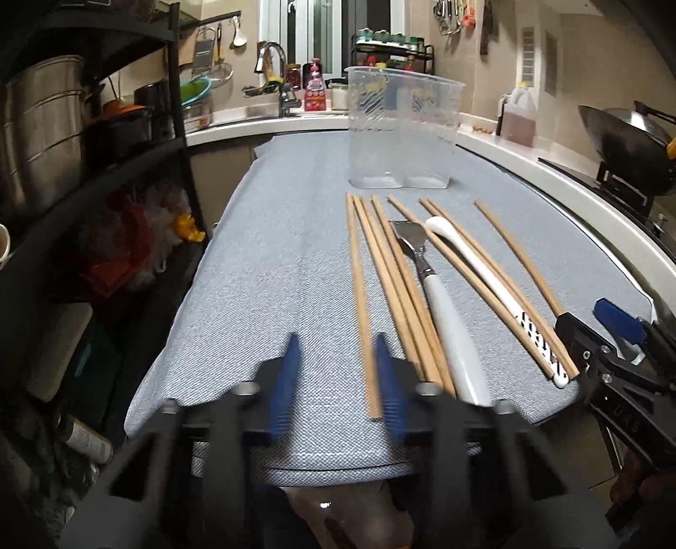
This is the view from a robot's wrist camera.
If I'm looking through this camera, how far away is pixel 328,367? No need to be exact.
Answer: Close to 12 centimeters.
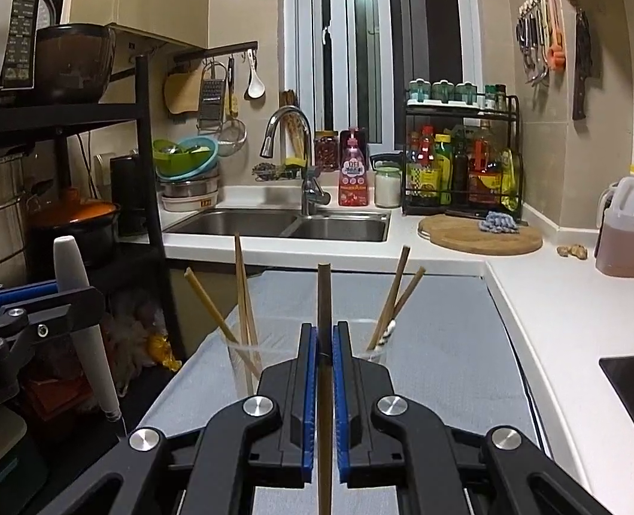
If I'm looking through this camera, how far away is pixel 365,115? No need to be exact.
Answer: Close to 134 centimeters.
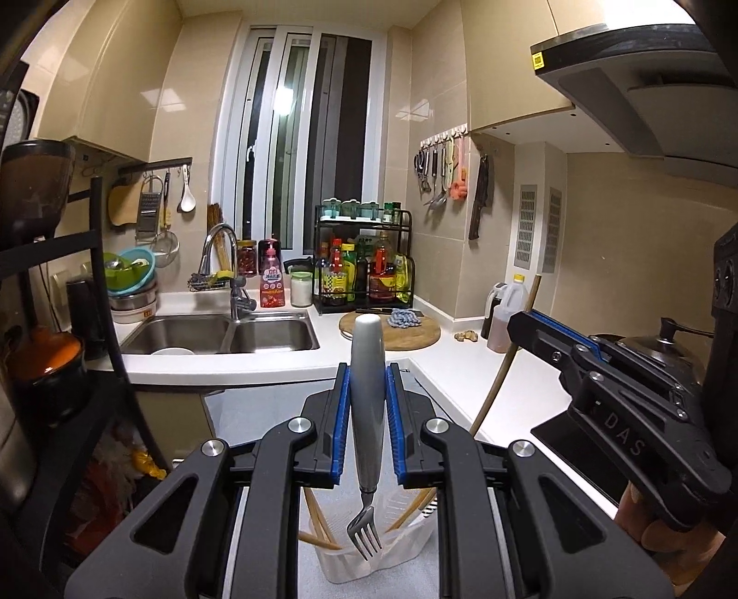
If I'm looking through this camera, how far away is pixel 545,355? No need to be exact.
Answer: Close to 12 centimeters.
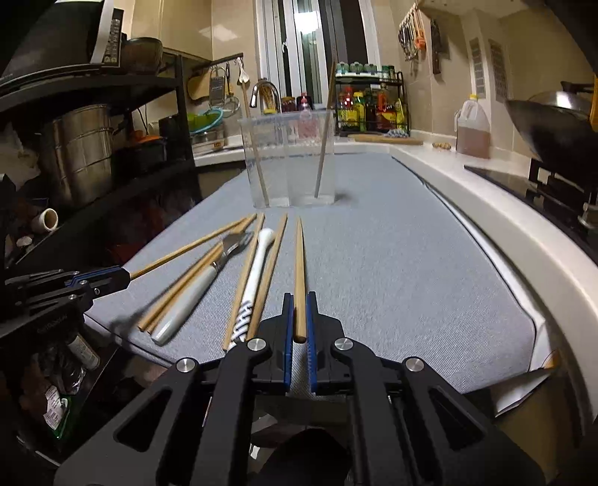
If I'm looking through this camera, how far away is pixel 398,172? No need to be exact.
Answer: Close to 53 centimeters.
